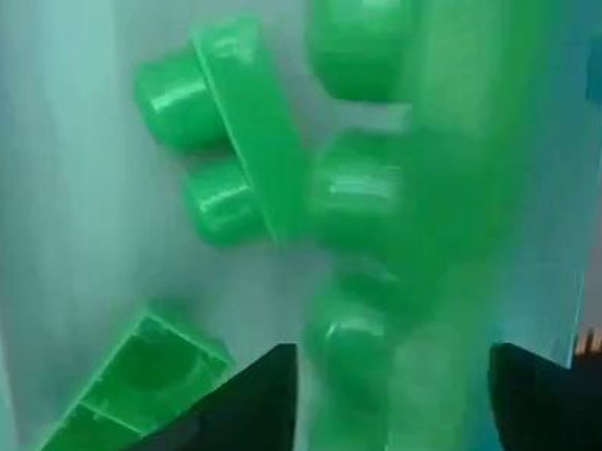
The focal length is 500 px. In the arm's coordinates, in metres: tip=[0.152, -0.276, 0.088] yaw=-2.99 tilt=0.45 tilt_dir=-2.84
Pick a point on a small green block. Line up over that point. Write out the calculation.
Small green block: at (169, 363)
Going straight down, the gripper lands at: (267, 272)
Gap right in the image: about -0.041 m
Gap up in the image: about -0.017 m
Image right, in the arm's axes = (cos(yaw), sin(yaw)) = (cos(-2.99), sin(-2.99)) = (-0.989, -0.151)
Image up, in the arm's axes = (-sin(yaw), cos(yaw)) = (0.151, -0.989)
Move = gap right * image right + gap up * image up = -0.041 * (-0.989, -0.151) + (-0.017) * (0.151, -0.989) = (0.038, 0.023) m
New position = tip + move = (0.152, -0.276) + (0.038, 0.023) = (0.190, -0.253) m
Distance to move = sqrt(0.038^2 + 0.023^2) = 0.044 m
Lined up before moving (within 0.02 m)? 0.044 >= 0.02, so no
